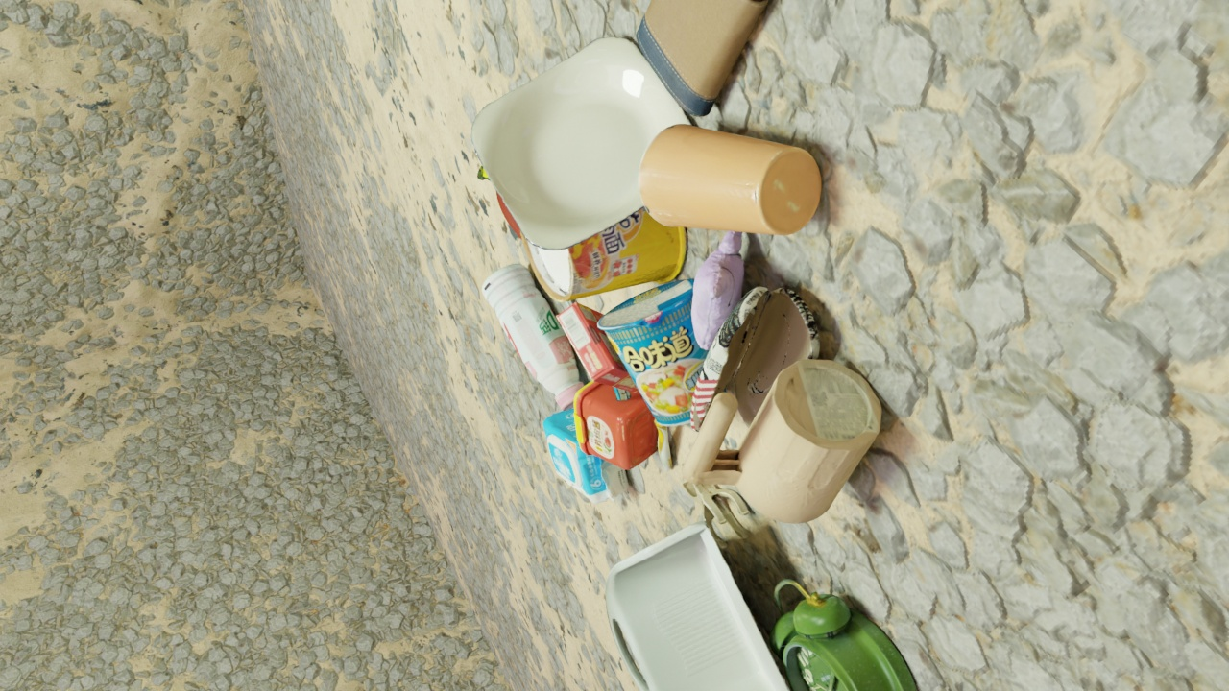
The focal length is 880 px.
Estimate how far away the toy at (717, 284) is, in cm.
70.9
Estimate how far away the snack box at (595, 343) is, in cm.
86.2
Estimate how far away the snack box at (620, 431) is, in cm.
97.2
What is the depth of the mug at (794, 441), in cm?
64.8
